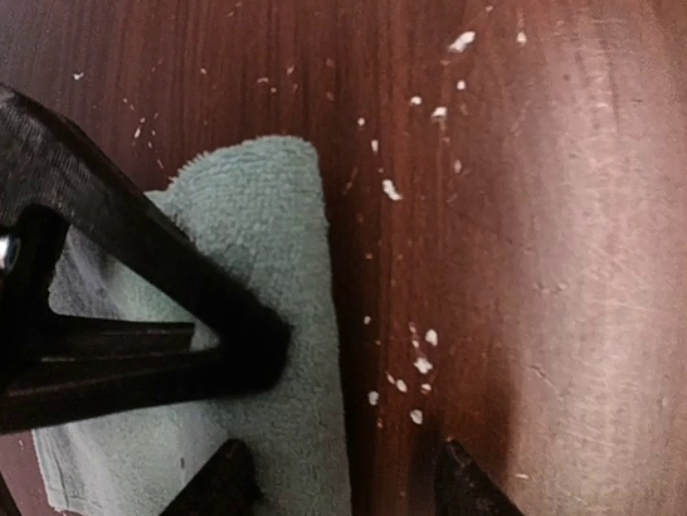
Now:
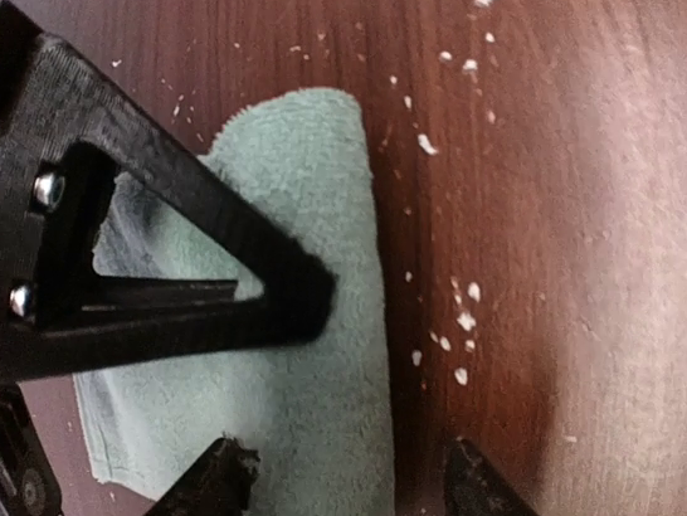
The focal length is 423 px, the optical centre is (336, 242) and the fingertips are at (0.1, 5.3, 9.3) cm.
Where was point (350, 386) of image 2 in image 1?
[306, 432]
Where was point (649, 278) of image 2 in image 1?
[603, 329]
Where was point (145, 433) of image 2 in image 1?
[102, 465]
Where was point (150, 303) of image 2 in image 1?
[109, 354]
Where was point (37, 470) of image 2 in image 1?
[1, 506]
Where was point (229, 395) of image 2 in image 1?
[187, 433]
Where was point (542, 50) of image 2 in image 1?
[513, 102]
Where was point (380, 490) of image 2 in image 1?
out of view
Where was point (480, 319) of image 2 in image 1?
[436, 363]
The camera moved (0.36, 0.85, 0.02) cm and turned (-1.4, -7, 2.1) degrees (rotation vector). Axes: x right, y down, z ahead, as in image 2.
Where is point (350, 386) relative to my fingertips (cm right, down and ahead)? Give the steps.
In image 1: (306, 432)
Lens distortion: too large to triangulate
Depth by eye ≈ 9.7 cm
Right of the camera = (x - centre x) * depth / focal length = (350 - 336) * 9.7 / 423 = 0.3 cm
Down from the camera = (y - centre y) * depth / focal length = (386 - 242) * 9.7 / 423 = 3.3 cm
Offset = (right, down, depth) - fingertips = (0.3, 3.3, 9.7) - (0.1, 5.3, 9.3) = (0.2, -2.0, 0.4) cm
Between the fingers? maybe
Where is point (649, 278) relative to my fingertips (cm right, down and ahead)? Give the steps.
In image 1: (603, 329)
Lens distortion: too large to triangulate
Depth by eye ≈ 8.4 cm
Right of the camera ≈ 7.7 cm
Down from the camera ≈ 0.9 cm
Offset = (right, down, depth) - fingertips = (7.7, 0.9, 8.4) - (0.1, 5.3, 9.3) = (7.6, -4.4, -0.9) cm
Between the fingers? no
